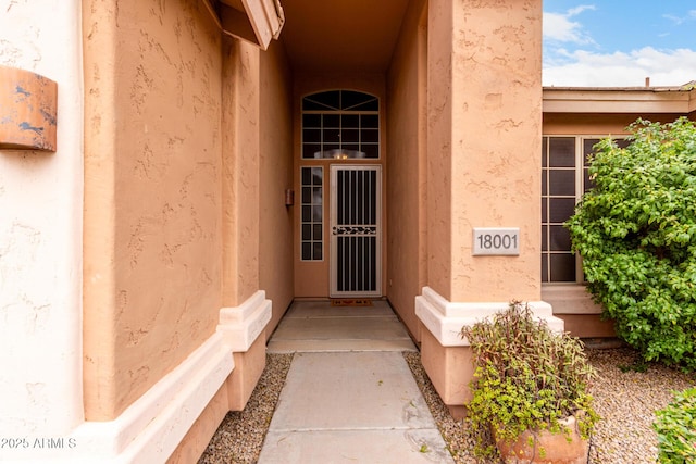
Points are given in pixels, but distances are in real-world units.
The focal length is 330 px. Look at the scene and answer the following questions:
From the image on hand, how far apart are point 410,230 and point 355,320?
5.26ft

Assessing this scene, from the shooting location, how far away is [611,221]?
10.4 feet

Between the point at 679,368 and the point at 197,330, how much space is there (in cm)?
449

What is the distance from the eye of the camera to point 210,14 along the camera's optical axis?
2.21m

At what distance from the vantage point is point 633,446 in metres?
2.29

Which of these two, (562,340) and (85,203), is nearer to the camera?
(85,203)

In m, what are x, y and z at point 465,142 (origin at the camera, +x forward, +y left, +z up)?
(2.54, -0.91, 0.69)

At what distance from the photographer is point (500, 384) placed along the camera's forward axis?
205 centimetres

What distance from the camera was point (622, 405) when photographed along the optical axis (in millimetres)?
2777

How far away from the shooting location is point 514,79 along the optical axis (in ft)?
8.38

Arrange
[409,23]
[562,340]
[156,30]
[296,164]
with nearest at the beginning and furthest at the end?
1. [156,30]
2. [562,340]
3. [409,23]
4. [296,164]

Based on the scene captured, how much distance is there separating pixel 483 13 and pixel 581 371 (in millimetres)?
2617

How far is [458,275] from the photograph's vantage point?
2529mm

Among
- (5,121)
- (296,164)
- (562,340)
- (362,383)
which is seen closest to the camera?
(5,121)

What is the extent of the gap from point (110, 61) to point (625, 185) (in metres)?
3.98

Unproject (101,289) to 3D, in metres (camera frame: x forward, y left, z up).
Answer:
(1.28, 0.96, -0.22)

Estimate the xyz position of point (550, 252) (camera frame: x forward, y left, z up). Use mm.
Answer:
(3936, -2419, -246)

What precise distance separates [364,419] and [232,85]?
273 centimetres

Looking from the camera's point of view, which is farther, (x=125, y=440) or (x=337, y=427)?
(x=337, y=427)

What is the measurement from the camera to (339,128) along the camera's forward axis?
6.22m

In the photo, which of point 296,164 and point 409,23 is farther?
point 296,164

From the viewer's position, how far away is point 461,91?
2535mm

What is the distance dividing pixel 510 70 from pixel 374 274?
4.21 metres
